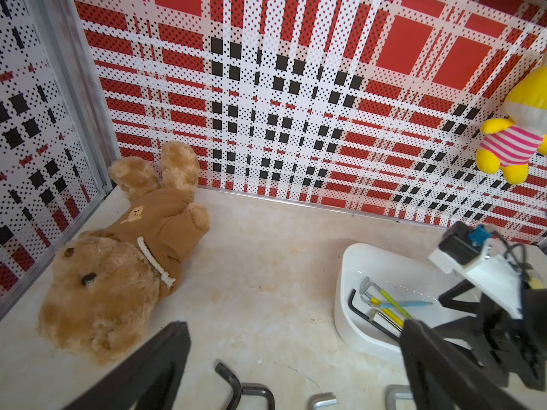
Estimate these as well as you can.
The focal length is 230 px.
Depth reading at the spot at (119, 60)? about 419 millimeters
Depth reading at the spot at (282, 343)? about 344 millimeters
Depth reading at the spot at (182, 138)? about 516 millimeters
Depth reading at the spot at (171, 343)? about 90 millimeters
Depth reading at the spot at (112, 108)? about 478 millimeters
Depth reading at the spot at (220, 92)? about 449 millimeters
